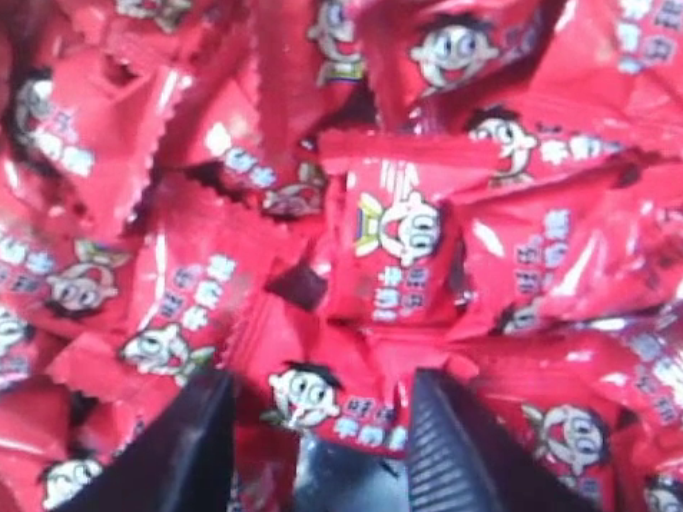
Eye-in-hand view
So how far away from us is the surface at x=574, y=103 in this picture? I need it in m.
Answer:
Estimated at 0.107 m.
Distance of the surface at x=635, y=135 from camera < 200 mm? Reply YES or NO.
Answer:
YES
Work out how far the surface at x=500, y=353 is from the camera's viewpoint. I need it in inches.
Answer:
Maybe 5.0 in.
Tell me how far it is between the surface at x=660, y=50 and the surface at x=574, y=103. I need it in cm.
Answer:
It's about 1.4 cm.
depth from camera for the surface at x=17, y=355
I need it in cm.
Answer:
About 12.0 cm.
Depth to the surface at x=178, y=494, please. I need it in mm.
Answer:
Around 80 mm.
